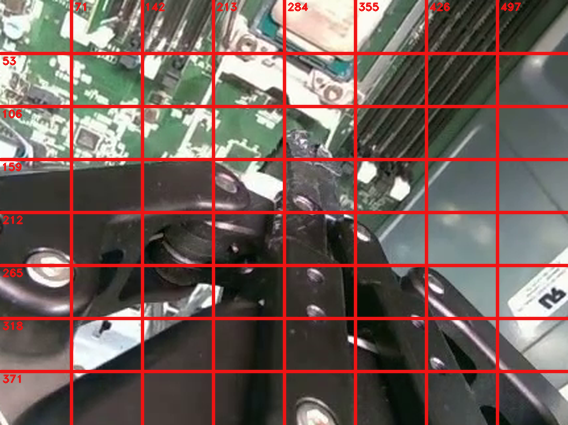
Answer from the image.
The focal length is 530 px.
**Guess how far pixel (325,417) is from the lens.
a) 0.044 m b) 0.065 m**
b

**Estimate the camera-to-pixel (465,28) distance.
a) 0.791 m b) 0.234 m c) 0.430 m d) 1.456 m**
b

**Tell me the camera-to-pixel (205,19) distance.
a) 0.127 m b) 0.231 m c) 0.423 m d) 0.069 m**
b

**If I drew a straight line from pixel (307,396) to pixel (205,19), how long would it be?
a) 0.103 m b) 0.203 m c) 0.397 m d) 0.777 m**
b

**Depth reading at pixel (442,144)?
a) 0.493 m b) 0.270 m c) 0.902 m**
b

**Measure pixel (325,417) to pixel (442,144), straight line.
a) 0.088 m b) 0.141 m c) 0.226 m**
c

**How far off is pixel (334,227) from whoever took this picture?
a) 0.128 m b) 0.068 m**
a

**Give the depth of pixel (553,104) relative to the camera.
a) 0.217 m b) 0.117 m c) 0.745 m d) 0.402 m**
a

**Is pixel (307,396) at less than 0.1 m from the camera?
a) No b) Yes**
b

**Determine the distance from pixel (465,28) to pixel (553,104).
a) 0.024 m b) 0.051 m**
b

